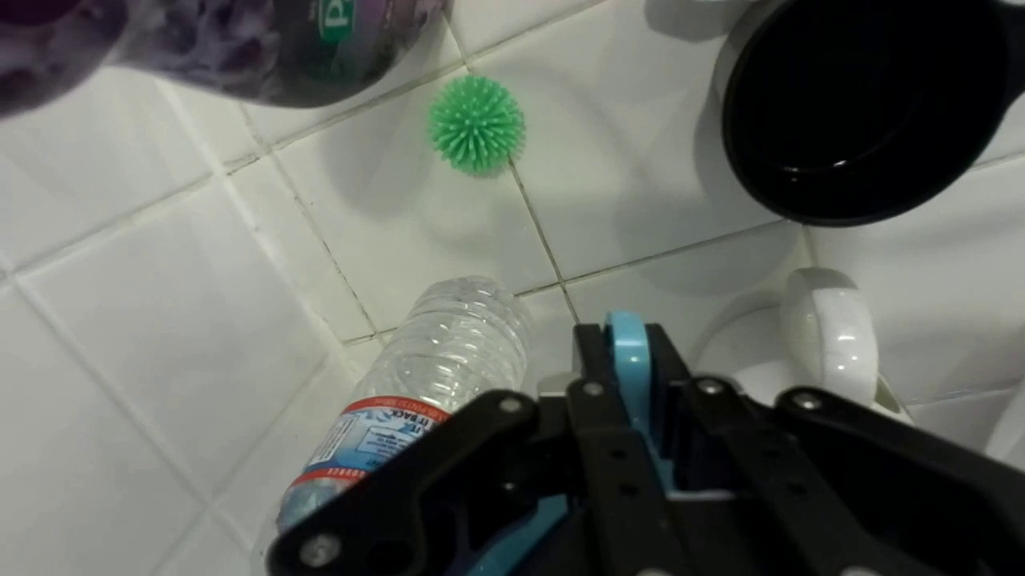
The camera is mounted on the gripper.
Compute the depth of the green spiky ball near x=476, y=123 in camera coordinates. Answer in centimetres. No need to be exact. -> 23 cm
how wide is the green spiky ball near x=476, y=123, more than 10 cm? -> No
As seen in the photo, which lies farther from the camera: the black pot near x=857, y=113 or the blue cup near x=629, y=361? -> The black pot
